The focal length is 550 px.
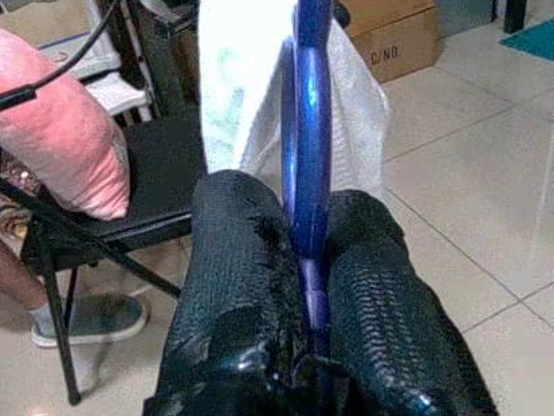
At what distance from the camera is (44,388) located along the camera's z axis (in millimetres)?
1085

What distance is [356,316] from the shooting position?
6.6 centimetres

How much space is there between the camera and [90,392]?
1.065 m

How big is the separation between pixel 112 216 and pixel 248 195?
90.5 cm

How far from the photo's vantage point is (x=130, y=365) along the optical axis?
1.095 m

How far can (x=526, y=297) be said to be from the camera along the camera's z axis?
3.464 ft

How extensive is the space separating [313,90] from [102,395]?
110.0cm

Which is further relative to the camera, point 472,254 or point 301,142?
point 472,254

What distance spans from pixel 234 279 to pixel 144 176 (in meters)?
0.976

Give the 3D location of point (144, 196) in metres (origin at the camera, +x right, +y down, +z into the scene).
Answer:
(-0.240, -0.021, 0.968)

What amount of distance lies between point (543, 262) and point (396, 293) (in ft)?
3.782

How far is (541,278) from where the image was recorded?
1074 mm

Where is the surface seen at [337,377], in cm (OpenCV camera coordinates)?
(0.7, 1.9, 6.4)

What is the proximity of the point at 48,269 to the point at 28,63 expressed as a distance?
0.334 metres

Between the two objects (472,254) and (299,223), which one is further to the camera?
(472,254)

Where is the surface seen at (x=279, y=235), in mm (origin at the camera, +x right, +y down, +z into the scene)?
(0, 4, 75)

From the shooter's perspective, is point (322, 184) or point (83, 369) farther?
point (83, 369)

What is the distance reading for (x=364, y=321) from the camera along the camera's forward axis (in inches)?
2.55

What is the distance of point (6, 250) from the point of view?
1.086 metres

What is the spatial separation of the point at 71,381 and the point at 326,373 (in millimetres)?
1081

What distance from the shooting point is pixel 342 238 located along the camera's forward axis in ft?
0.262
